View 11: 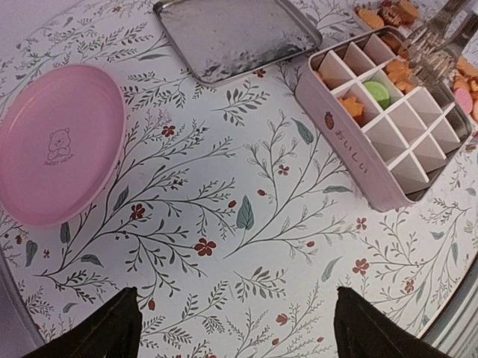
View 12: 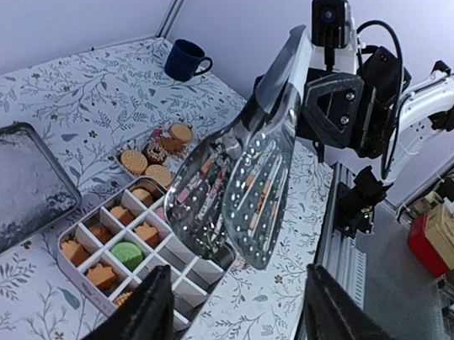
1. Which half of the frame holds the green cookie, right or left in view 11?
right
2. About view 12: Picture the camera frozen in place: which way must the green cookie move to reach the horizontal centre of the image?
right
